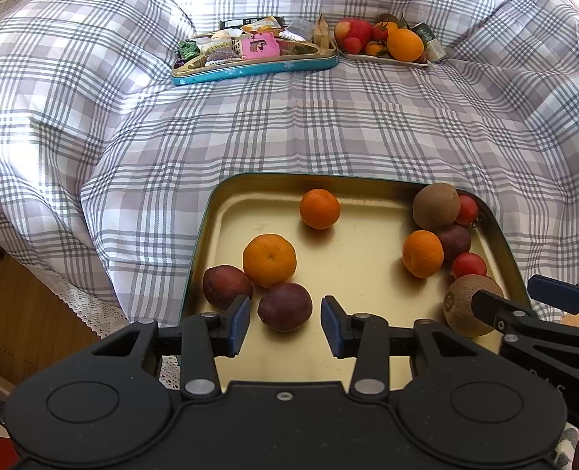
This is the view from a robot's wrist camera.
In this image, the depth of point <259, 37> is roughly 42.1 cm.
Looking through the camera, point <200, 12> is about 48.0 cm away.
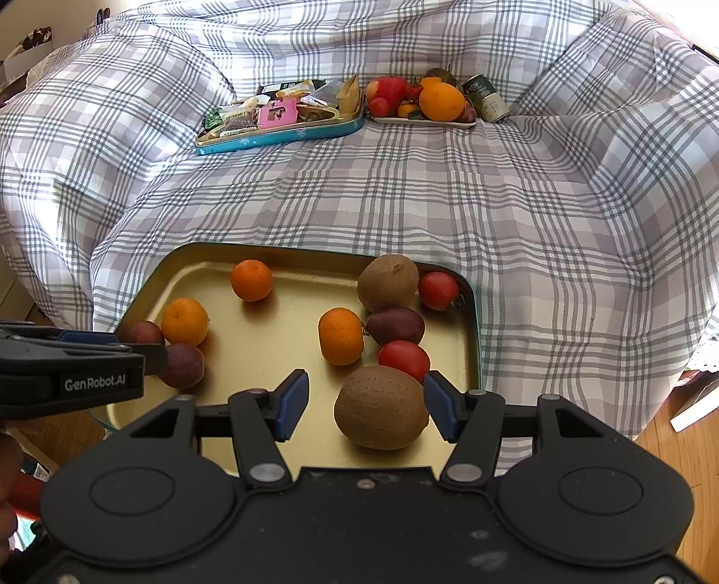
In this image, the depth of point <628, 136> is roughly 25.0 cm.
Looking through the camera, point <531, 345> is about 26.4 cm away.
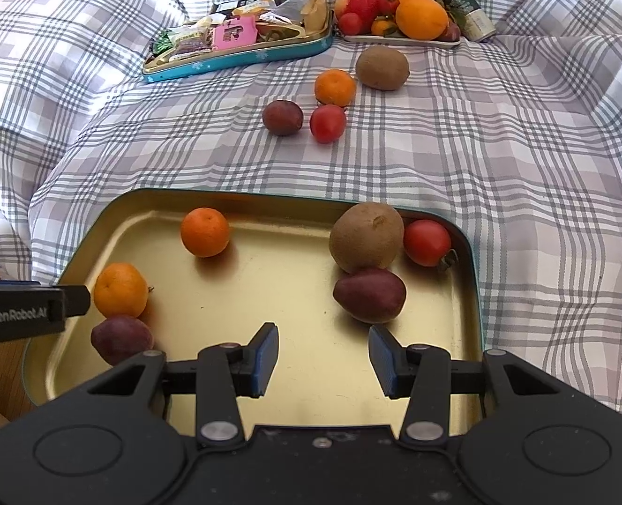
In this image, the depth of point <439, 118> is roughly 31.8 cm.
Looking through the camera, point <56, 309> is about 12.7 cm away.
